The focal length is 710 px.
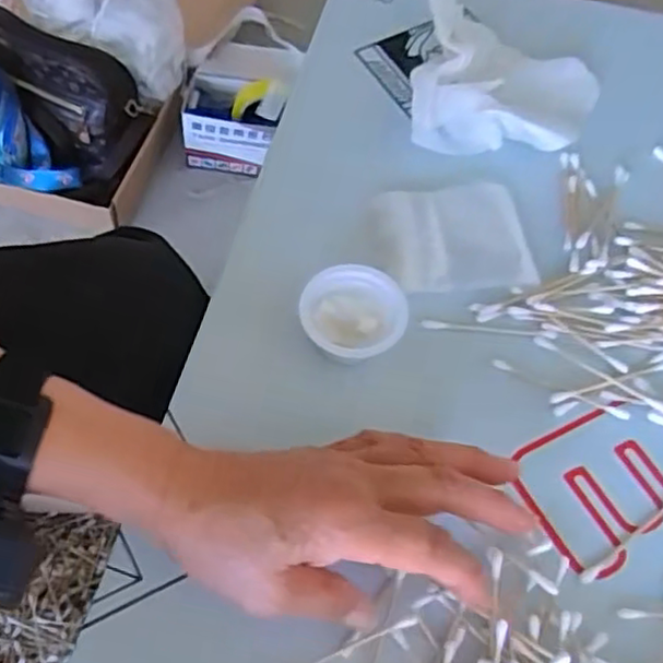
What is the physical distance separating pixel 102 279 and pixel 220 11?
3.273 feet

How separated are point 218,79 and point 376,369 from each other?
716 mm

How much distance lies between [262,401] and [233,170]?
703mm

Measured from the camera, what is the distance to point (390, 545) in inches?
10.98

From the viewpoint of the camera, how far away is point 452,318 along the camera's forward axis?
1.344 feet

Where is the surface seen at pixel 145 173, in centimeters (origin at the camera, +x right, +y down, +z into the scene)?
(-26.5, -22.1, 98.5)

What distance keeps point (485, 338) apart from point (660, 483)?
0.11 metres

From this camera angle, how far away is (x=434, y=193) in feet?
1.46

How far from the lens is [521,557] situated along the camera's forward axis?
0.34 metres

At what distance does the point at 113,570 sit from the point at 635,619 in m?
0.24

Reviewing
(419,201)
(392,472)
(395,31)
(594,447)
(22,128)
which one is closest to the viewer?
(392,472)

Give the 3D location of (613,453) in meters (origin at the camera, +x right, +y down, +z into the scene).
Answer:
(0.140, 0.064, 0.384)

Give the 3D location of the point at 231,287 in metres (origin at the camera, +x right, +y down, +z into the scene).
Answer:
(-0.058, -0.024, 0.393)

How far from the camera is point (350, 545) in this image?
0.27 m

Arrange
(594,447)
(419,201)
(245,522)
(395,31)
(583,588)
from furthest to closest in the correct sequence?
(395,31) > (419,201) > (594,447) > (583,588) > (245,522)

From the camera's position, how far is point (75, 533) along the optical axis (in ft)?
2.37

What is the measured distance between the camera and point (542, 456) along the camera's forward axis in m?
0.38

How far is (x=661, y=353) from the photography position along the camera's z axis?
41.3 cm

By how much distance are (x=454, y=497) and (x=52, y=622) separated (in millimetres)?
501

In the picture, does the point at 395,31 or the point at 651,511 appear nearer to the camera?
the point at 651,511

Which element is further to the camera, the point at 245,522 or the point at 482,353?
the point at 482,353

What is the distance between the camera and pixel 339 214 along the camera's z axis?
1.400 feet

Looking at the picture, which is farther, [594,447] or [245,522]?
[594,447]
